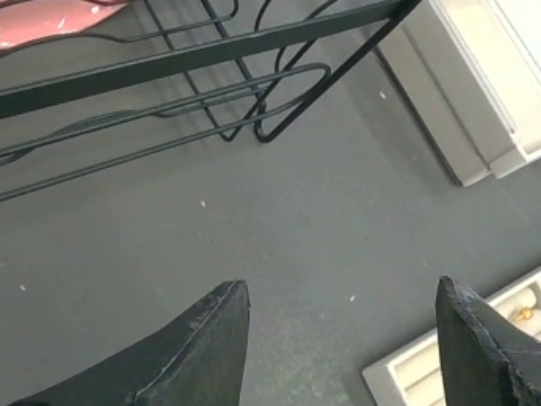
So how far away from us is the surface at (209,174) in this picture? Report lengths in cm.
Maybe 37.1 cm.
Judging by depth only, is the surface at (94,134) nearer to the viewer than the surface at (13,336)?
nope
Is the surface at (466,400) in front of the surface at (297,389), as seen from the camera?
yep
